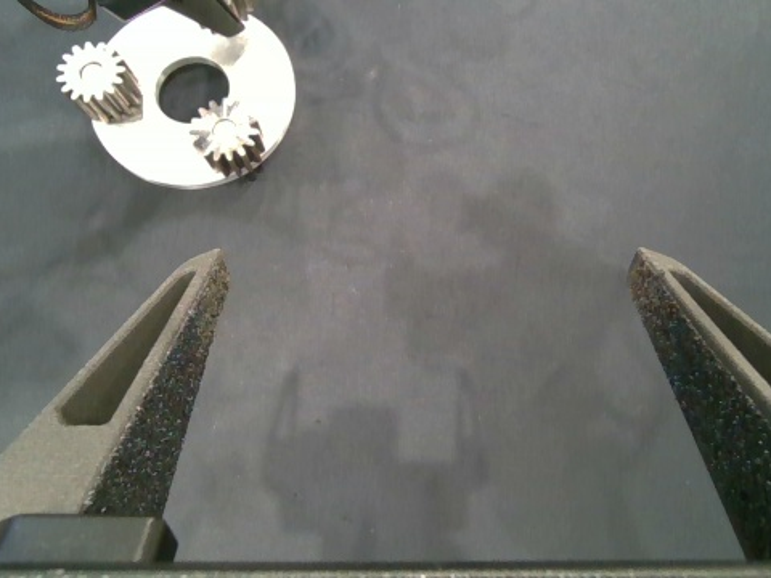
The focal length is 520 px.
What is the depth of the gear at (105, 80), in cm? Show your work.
Actual size ≈ 4.1 cm
Opposite edges: (80, 106), (124, 62)
Apparent size = √((124 - 80)² + (106 - 62)²) = 62 px
Depth = focal length × actual size / apparent size = 520 × 4.1 / 62 = 34.4 cm
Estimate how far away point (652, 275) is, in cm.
11.5
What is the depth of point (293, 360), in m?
0.326
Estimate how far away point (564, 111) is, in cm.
36.7
